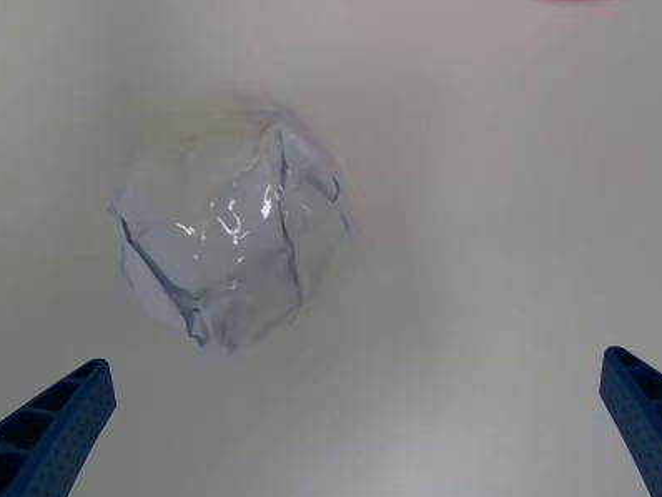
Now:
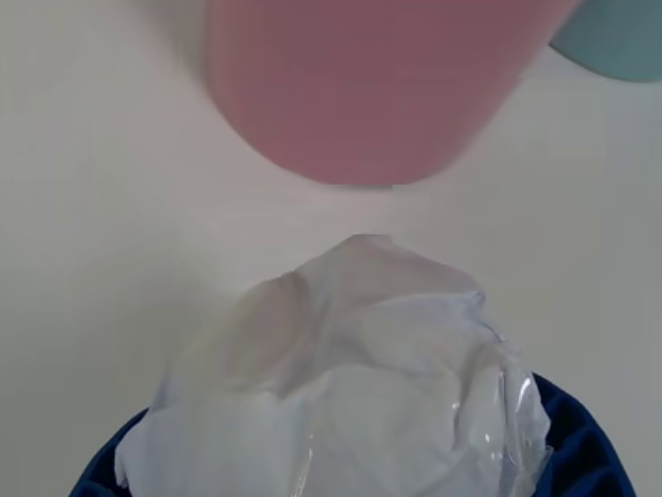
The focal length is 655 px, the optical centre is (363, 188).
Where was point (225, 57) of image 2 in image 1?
out of view
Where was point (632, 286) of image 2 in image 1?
out of view
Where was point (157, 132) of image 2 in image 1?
out of view
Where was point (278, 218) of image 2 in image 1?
out of view
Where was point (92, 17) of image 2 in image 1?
out of view
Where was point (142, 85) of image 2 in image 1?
out of view
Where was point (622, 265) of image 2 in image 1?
out of view
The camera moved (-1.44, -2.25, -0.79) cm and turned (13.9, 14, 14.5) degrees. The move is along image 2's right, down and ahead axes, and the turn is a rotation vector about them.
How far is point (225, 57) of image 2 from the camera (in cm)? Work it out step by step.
Match in image 1: out of view, so can't triangulate
Estimated depth: about 27.2 cm
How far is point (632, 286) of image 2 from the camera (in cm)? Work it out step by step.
Match in image 1: out of view, so can't triangulate
Estimated depth: about 31.7 cm
